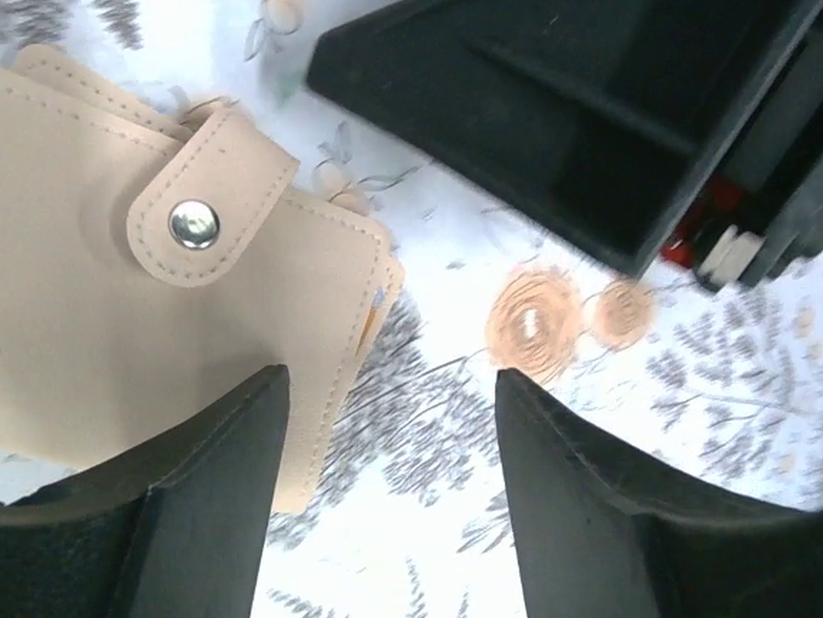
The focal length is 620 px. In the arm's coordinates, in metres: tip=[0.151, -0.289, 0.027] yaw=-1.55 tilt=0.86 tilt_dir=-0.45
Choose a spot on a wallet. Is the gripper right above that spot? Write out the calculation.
Wallet: pixel (89, 261)
Where the gripper would land: (358, 363)
Offset right in the image ≈ -0.063 m
Offset up in the image ≈ 0.029 m
Image right, in the arm's axes = (cos(yaw), sin(yaw)) = (cos(-1.55), sin(-1.55)) = (0.021, -1.000)
Image up, in the arm's axes = (-sin(yaw), cos(yaw)) = (1.000, 0.021)
Move = offset right × image right + offset up × image up = -0.063 × (0.021, -1.000) + 0.029 × (1.000, 0.021) = (0.028, 0.064) m
Goal = tip + move = (0.151, -0.289) + (0.028, 0.064) = (0.179, -0.225) m
Distance to move = √(0.028² + 0.064²) = 0.070 m
Lined up (within 0.02 m)? 0.070 ≥ 0.02, so no
